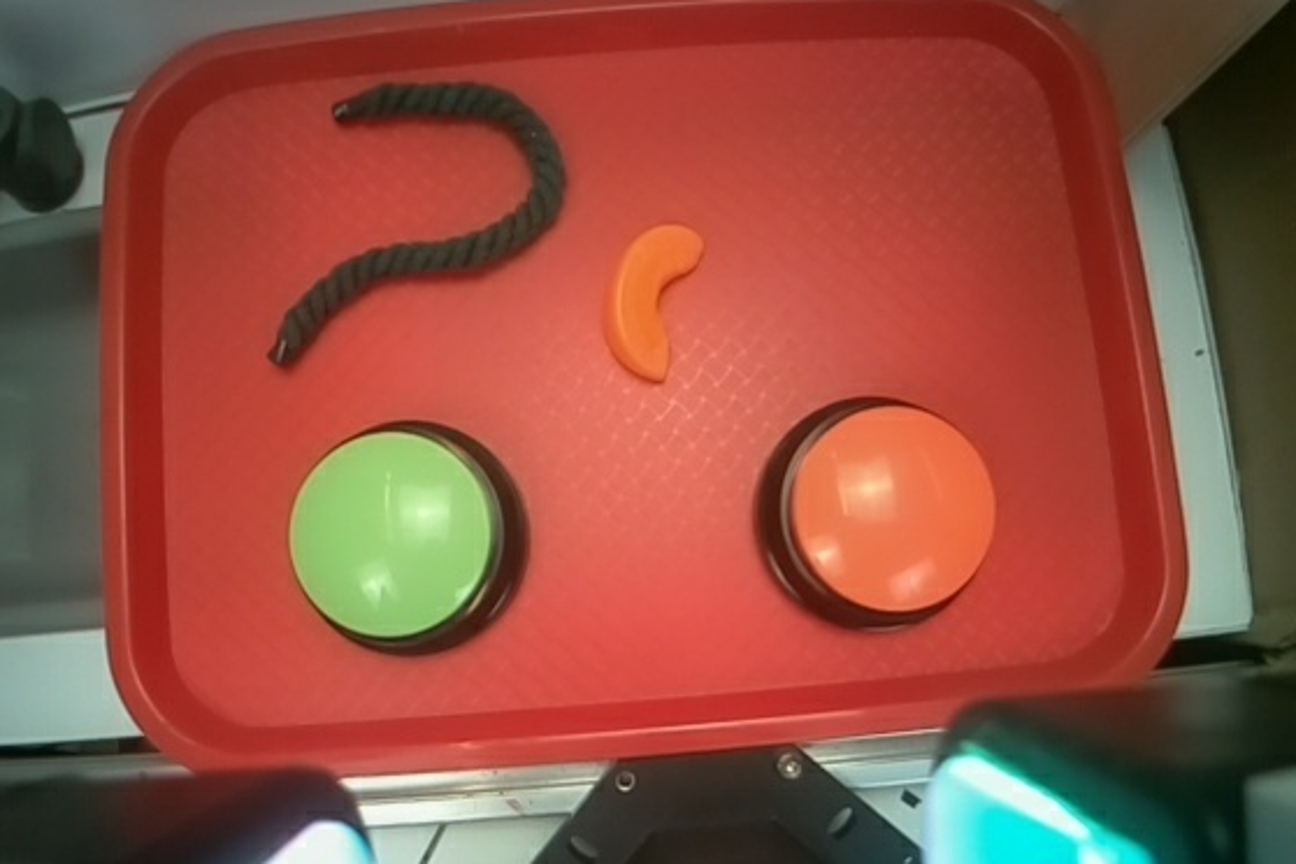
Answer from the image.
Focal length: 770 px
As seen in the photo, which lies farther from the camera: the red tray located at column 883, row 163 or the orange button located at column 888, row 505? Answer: red tray
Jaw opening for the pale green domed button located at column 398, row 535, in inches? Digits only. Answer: 3.0
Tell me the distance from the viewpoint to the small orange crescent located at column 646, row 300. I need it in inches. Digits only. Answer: 11.0
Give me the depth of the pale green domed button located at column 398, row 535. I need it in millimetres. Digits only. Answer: 246
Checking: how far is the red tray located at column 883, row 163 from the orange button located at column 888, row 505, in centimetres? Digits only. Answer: 14.8
